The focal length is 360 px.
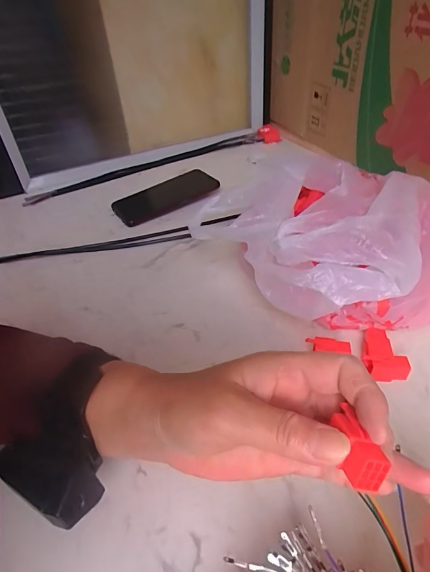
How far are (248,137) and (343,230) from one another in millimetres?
542

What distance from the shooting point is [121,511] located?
23.7cm

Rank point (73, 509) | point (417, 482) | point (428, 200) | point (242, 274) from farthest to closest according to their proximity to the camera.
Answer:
point (242, 274)
point (428, 200)
point (73, 509)
point (417, 482)

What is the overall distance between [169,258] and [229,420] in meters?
0.301

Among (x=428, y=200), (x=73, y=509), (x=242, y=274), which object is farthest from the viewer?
(x=242, y=274)

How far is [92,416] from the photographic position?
0.222m

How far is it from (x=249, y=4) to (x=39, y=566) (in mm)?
953

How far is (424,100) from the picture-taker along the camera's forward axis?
0.451m

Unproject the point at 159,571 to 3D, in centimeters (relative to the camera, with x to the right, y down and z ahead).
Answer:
(-3.3, 16.9, 21.2)

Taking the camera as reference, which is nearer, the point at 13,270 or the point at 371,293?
the point at 371,293

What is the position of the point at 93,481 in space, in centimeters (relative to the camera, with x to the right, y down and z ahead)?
(-7.2, 11.6, 21.3)

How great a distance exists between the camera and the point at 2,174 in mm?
625

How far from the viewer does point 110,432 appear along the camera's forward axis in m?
0.223

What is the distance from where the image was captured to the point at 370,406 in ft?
0.568

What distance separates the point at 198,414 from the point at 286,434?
44mm

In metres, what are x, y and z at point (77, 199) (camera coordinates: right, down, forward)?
(-0.230, -0.145, 0.601)

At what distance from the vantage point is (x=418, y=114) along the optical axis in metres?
0.464

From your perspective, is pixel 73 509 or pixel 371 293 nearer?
pixel 73 509

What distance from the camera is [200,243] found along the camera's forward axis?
475mm

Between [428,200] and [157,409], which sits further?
[428,200]

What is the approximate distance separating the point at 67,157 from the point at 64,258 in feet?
0.849

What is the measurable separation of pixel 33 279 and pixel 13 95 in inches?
11.71

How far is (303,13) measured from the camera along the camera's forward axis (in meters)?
0.634
